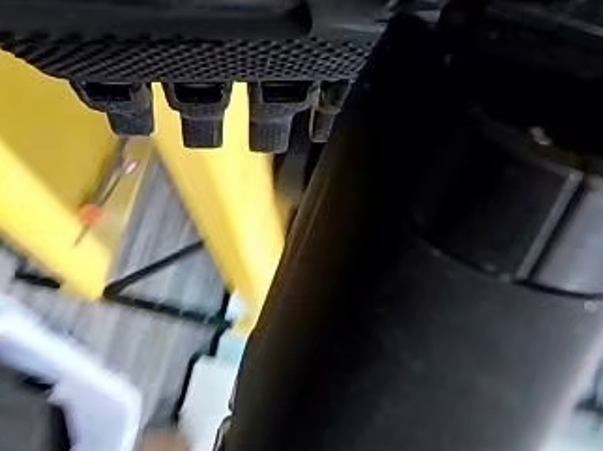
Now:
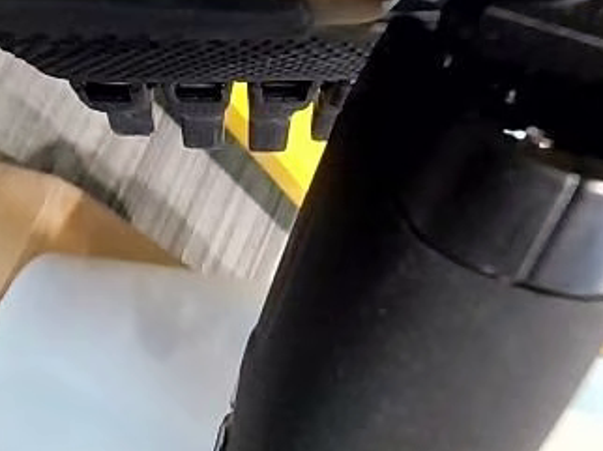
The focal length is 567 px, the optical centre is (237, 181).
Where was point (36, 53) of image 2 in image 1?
on the gripper
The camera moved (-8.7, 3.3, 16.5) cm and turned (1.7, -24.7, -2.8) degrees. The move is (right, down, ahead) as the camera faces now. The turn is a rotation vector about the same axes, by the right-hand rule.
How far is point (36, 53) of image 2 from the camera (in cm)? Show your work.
Same point in image 1: it moves with the camera, so can't triangulate
Depth: about 9.3 cm
